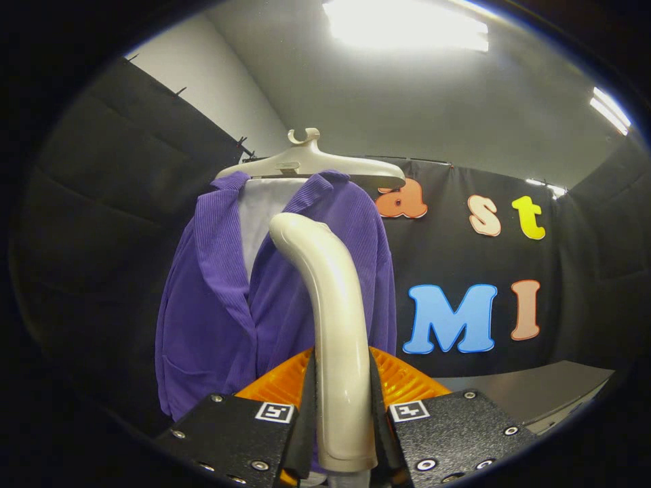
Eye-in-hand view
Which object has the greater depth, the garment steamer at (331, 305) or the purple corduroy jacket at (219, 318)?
The purple corduroy jacket
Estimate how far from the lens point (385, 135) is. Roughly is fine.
233 centimeters
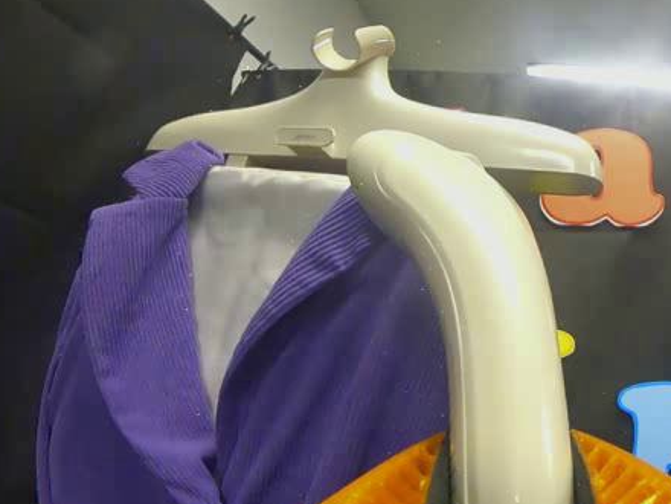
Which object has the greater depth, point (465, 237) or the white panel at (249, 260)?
The white panel at (249, 260)
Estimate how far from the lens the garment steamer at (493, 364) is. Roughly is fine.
12 centimeters
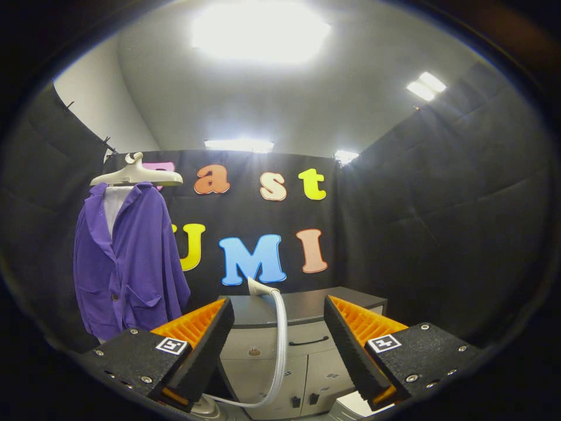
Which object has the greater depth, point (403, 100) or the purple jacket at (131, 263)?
Point (403, 100)
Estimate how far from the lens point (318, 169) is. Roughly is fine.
135 centimeters
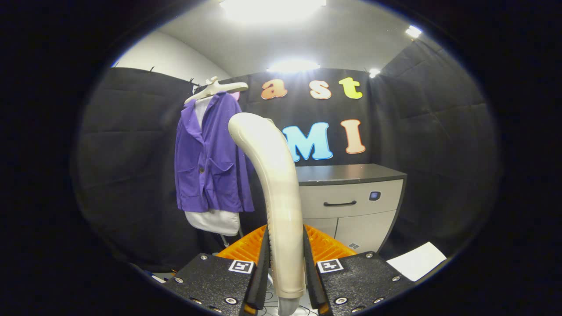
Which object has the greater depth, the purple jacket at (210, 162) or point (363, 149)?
Point (363, 149)
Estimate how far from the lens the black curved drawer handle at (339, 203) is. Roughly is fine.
41 centimeters
